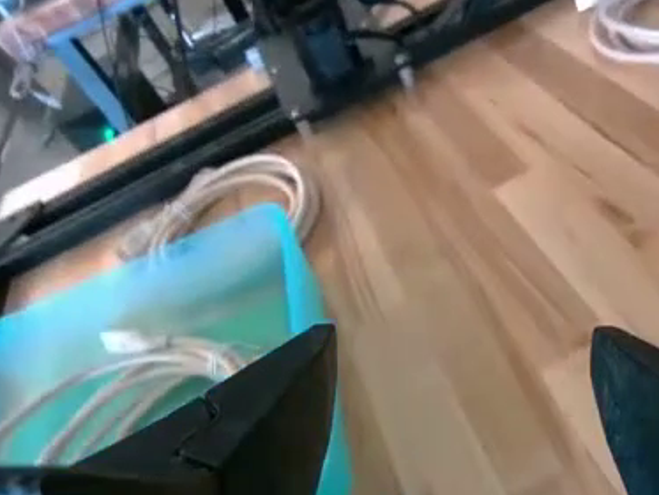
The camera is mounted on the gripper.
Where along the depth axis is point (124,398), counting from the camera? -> Roughly 39.2 cm from the viewpoint.
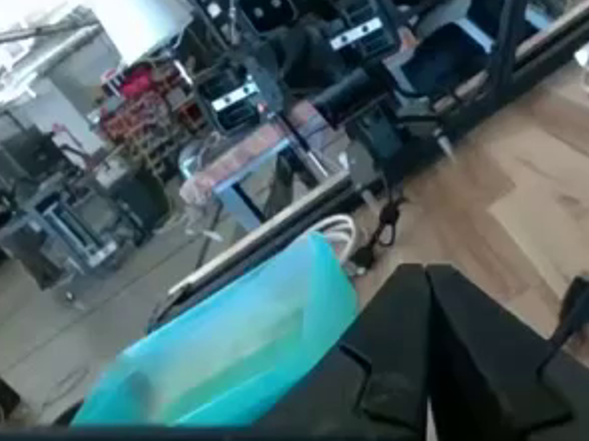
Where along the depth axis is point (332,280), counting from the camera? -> Roughly 53.3 cm from the viewpoint.
